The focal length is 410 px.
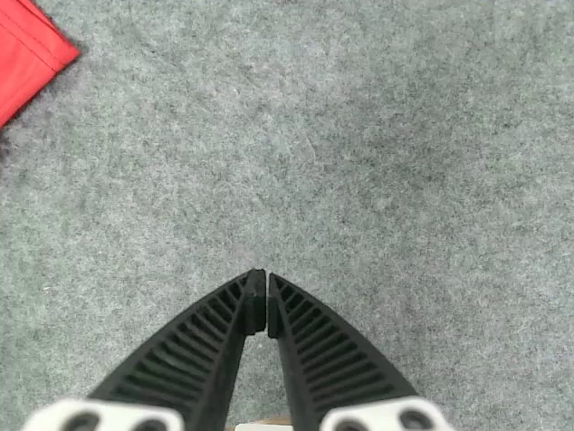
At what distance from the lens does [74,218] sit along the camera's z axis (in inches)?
9.53

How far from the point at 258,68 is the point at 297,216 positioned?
0.09 meters

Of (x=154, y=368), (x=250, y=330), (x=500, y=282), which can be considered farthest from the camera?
(x=500, y=282)

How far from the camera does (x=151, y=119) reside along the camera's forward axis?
0.795ft

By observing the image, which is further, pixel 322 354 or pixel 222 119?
pixel 222 119

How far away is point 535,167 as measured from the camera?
238mm

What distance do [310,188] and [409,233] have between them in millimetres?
64

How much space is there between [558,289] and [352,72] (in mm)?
176

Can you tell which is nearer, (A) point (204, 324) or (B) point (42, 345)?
(A) point (204, 324)

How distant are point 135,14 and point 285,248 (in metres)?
0.16

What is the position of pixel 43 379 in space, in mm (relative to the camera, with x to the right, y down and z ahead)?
(-142, 96, 242)

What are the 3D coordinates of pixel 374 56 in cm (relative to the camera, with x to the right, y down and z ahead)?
(5.1, -9.4, 24.0)

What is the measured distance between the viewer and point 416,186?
0.24 meters

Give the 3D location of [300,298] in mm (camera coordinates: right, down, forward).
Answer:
(4, 24, 120)

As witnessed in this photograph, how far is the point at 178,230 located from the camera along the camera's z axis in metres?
0.24

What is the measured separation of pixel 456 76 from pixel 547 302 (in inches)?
5.64

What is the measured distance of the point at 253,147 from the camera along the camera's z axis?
0.791 ft

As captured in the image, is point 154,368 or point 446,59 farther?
point 446,59

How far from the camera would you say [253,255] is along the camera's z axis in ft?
0.79

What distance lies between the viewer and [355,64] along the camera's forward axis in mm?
240

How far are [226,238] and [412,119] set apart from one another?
5.12 inches

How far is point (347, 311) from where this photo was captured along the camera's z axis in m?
0.24

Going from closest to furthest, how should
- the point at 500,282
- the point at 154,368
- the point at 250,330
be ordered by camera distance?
the point at 154,368, the point at 250,330, the point at 500,282
